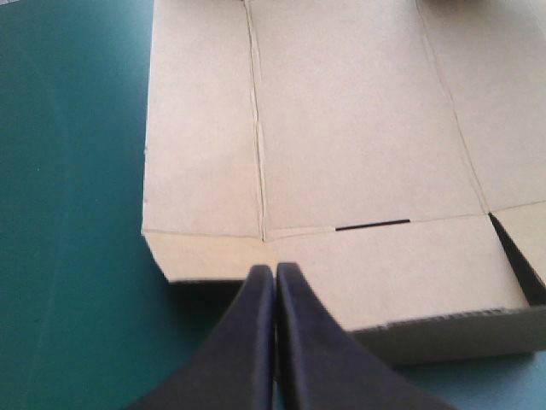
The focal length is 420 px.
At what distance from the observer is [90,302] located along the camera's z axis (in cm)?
32.6

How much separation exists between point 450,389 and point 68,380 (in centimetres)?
25.3

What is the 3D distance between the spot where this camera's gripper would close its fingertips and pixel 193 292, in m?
0.22

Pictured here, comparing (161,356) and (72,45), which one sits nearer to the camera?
(161,356)

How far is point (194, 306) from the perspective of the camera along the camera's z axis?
1.039 ft

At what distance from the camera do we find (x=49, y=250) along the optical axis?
1.171 ft

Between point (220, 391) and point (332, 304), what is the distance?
8.11 inches

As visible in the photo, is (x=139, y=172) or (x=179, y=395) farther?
(x=139, y=172)

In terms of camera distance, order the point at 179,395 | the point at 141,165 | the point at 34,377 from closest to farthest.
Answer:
the point at 179,395
the point at 34,377
the point at 141,165

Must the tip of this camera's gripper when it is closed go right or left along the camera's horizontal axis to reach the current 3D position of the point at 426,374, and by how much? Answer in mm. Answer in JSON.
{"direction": "right", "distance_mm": 100}

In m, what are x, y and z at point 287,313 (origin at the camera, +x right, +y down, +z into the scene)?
(0.004, 0.028, 0.090)

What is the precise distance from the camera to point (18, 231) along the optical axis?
1.217ft

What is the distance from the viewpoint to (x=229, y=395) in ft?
0.20

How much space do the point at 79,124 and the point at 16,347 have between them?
22.8 cm

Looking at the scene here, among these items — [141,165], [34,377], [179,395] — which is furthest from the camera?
[141,165]

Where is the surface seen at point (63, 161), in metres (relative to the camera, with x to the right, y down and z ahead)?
(-0.202, -0.023, 0.417)

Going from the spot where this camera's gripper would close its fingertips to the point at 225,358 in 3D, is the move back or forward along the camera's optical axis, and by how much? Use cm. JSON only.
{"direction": "back", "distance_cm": 4.7}

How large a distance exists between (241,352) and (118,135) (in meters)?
0.40

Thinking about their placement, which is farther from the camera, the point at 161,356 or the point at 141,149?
the point at 141,149

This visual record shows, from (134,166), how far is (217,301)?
16.4 centimetres

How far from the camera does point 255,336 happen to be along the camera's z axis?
8.0 centimetres

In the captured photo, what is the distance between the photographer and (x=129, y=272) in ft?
1.11

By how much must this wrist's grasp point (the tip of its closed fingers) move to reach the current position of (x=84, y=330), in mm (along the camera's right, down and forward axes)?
(-138, 77, 193)

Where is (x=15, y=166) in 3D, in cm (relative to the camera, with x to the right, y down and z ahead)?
(-24.9, -1.8, 41.9)

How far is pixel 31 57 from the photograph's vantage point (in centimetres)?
52.7

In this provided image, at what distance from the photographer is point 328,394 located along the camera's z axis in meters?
0.06

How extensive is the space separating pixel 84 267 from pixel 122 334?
70mm
